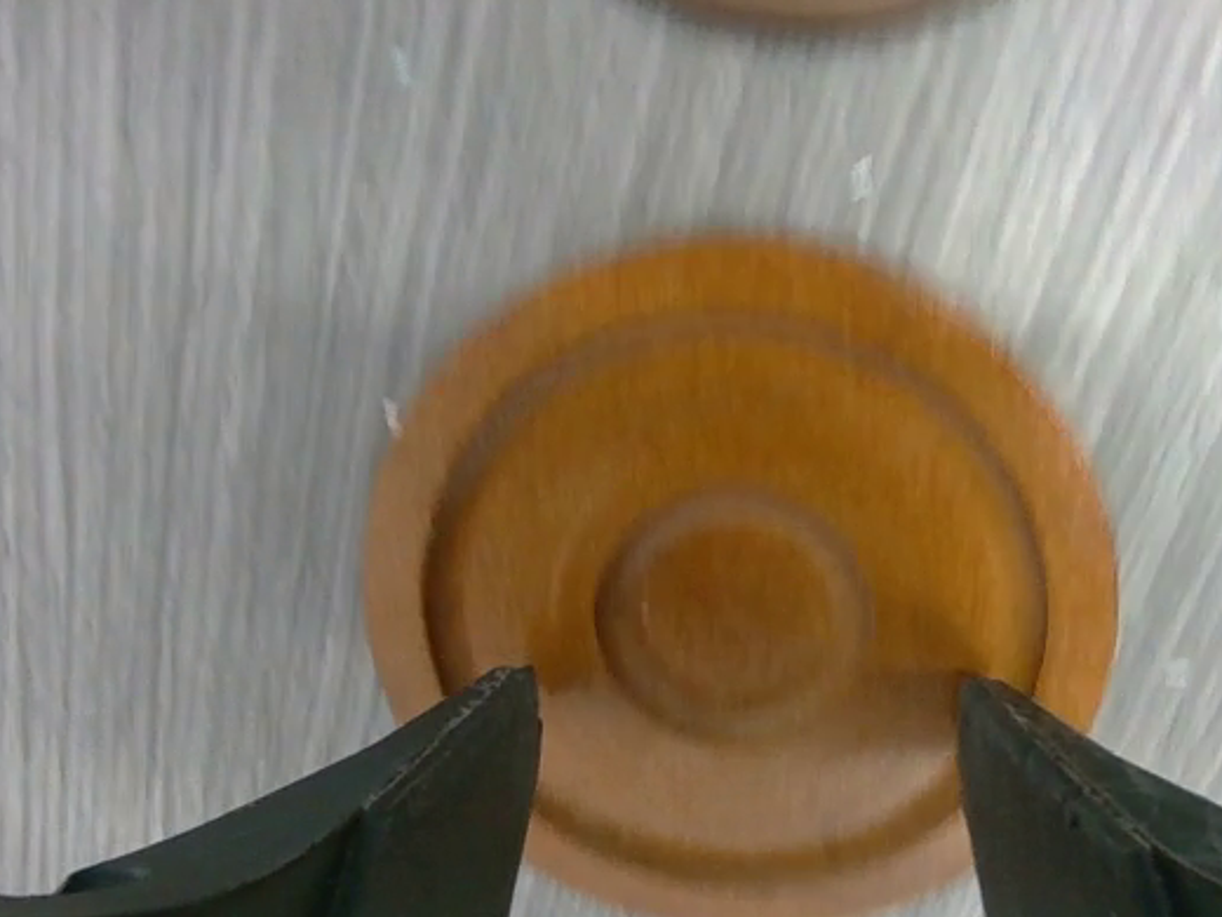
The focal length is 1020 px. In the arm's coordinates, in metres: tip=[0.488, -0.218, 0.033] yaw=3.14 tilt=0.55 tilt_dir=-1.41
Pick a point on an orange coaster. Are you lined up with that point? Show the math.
Orange coaster: at (743, 565)
Where the gripper would land: (750, 678)
Offset right in the picture ≈ 0.000 m
Offset up in the picture ≈ 0.019 m
Picture right, in the arm's axes = (cos(yaw), sin(yaw)) = (cos(3.14), sin(3.14)) = (-1.000, 0.002)
Picture up, in the arm's axes = (-sin(yaw), cos(yaw)) = (-0.002, -1.000)
Move = offset right × picture right + offset up × picture up = 0.000 × (-1.000, 0.002) + 0.019 × (-0.002, -1.000) = (0.000, -0.019) m
Goal = tip + move = (0.488, -0.218) + (0.000, -0.019) = (0.488, -0.237) m
Length of the move = √(0.000² + (-0.019)²) = 0.019 m
Lined up (within 0.02 m)? 0.019 < 0.02, so yes
